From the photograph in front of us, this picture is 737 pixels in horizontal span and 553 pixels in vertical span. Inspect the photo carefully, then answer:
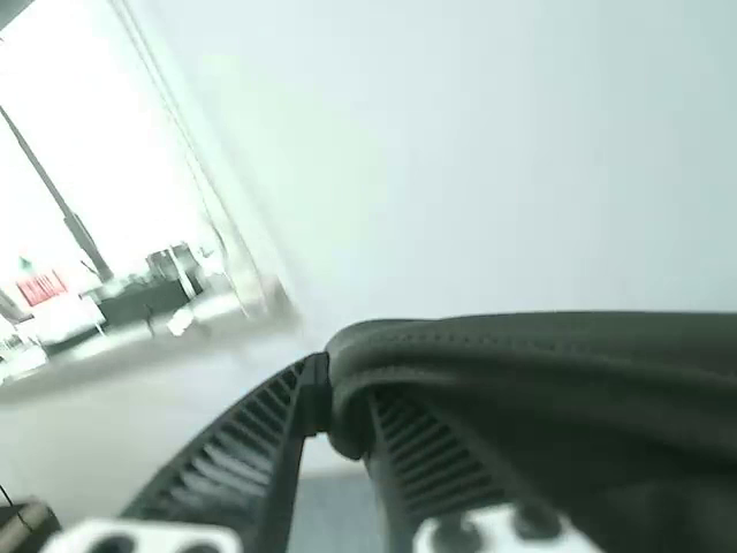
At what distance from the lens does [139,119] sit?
0.660m

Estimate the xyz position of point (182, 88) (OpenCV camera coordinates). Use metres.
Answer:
(-0.217, -0.223, 0.614)

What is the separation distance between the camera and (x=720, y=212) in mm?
526

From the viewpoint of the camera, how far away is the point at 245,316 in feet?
2.464

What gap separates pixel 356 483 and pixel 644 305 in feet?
1.348

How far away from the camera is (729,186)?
0.513 m

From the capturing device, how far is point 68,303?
2.800ft

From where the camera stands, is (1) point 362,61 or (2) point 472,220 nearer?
(1) point 362,61

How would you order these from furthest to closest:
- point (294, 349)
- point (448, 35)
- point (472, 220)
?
1. point (294, 349)
2. point (472, 220)
3. point (448, 35)

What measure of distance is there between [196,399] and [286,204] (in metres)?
0.398

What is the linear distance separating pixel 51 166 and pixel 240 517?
31.49 inches

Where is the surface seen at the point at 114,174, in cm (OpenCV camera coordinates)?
(-34.3, -14.0, 71.0)

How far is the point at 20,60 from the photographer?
26.16 inches

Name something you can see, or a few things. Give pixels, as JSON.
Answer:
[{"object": "shirt", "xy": [553, 381]}]

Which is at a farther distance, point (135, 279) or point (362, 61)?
point (135, 279)

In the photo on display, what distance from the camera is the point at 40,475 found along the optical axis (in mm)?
1074

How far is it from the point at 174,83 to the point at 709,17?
554 mm

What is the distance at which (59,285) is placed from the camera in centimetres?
83.9
